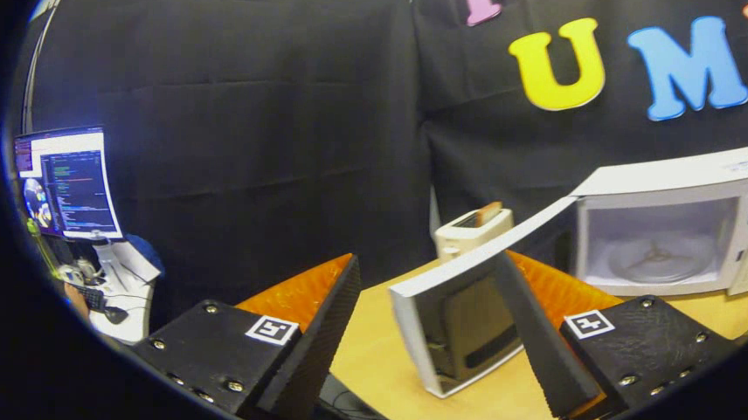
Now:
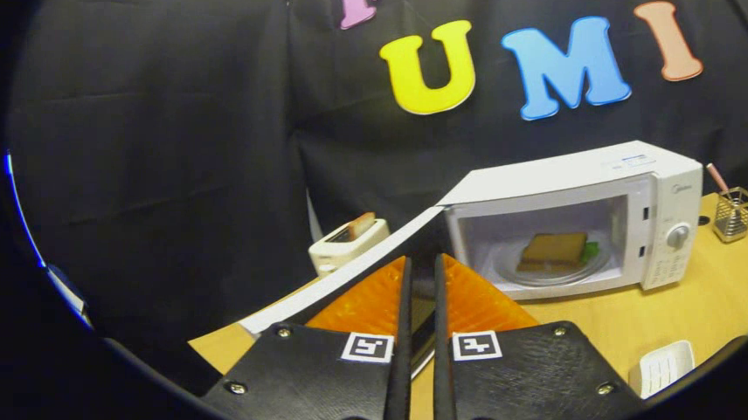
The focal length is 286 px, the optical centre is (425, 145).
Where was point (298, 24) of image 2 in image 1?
[424, 21]
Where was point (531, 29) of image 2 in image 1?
[655, 28]
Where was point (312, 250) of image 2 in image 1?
[438, 232]
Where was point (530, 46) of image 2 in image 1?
[656, 46]
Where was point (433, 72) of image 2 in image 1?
[563, 69]
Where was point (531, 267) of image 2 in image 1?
[641, 265]
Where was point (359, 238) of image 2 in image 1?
[485, 225]
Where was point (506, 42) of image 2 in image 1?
[632, 41]
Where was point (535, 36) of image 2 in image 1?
[659, 35]
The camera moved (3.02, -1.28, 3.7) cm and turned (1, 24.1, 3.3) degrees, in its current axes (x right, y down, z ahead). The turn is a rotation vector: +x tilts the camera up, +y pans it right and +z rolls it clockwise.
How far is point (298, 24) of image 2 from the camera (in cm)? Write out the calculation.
Same point in image 1: (424, 21)
Lens distortion: too large to triangulate
Depth ≈ 107.0 cm
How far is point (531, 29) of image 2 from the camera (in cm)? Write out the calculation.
Same point in image 1: (655, 28)
Lens distortion: too large to triangulate
Depth ≈ 71.5 cm
